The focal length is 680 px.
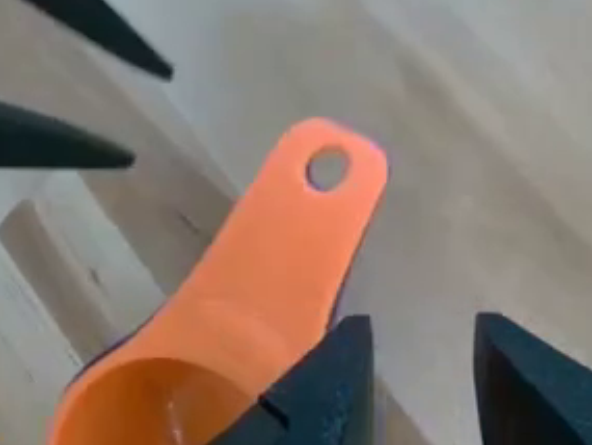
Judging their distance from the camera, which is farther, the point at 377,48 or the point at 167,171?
the point at 167,171

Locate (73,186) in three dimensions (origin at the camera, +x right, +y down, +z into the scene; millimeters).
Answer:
(-78, -13, 248)

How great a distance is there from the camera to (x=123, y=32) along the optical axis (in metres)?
0.164

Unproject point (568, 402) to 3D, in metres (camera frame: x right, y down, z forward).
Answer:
(0.030, 0.020, 0.071)

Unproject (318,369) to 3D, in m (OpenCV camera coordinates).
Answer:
(0.003, 0.018, 0.082)

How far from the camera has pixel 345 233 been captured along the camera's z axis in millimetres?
155

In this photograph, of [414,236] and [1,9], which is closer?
[414,236]

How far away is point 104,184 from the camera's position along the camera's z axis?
0.242m

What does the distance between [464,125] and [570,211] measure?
0.038 metres

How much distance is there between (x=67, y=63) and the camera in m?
0.246

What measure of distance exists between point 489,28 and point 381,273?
0.078 m

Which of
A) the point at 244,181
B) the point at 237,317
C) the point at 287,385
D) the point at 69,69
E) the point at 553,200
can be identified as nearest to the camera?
the point at 287,385

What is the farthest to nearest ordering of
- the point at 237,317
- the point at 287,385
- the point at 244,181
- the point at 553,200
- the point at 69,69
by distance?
1. the point at 69,69
2. the point at 244,181
3. the point at 553,200
4. the point at 237,317
5. the point at 287,385

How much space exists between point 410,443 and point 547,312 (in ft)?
0.192

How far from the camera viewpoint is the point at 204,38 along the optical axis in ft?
0.733

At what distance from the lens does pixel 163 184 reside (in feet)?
0.765

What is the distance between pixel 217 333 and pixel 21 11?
15.8cm

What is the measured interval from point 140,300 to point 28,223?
5.4 cm

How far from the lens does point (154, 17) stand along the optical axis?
230 millimetres

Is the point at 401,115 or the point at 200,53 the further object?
the point at 200,53

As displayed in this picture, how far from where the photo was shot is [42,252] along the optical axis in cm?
25.5

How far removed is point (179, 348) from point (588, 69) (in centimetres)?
12.9

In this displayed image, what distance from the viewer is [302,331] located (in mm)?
154
